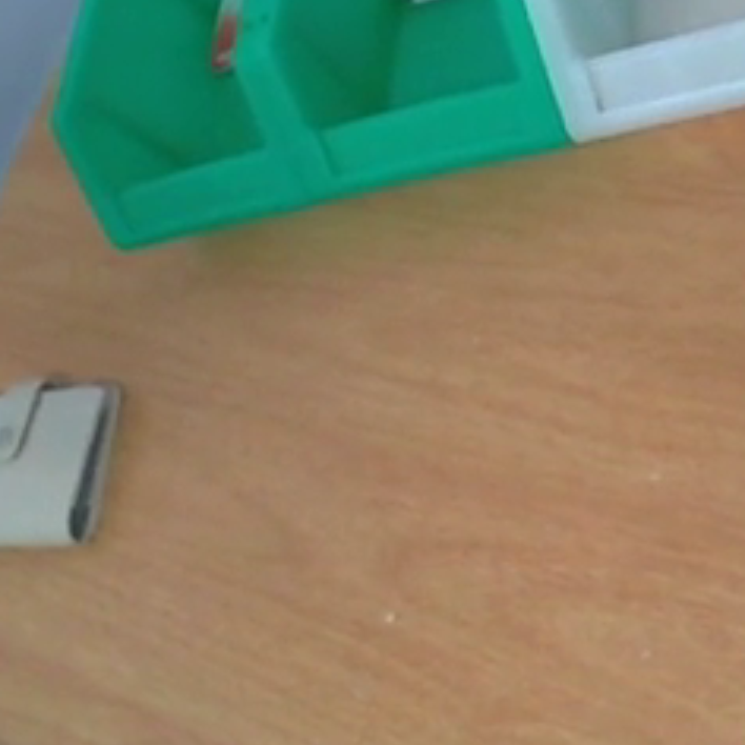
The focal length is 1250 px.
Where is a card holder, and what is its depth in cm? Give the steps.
Location: (20, 471)
Opposite edges: (14, 545), (23, 384)
Apparent size = √((23 - 14)² + (545 - 384)²) = 161 px
Physical size ≈ 7.9 cm
Distance = focal length × physical size / apparent size = 1250 × 7.9 / 161 = 61.3 cm
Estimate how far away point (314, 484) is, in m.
0.503
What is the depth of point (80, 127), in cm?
55.8
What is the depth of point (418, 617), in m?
0.455
